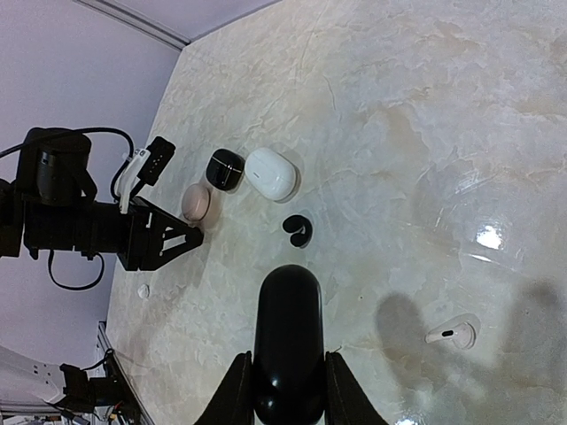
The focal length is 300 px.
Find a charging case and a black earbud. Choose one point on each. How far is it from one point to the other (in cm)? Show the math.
Charging case: at (268, 172), depth ≈ 27.6 cm
Black earbud: at (296, 225), depth ≈ 26.0 cm
Gap in the image plane ≈ 5.4 cm
Depth gap = 27.6 − 26.0 = 1.6 cm
Total distance = √(gap in the image plane² + depth gap²) = √(5.4² + 1.6²) = 5.6 cm
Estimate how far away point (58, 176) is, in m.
0.221
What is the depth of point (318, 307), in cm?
10.0
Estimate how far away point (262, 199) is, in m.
0.309
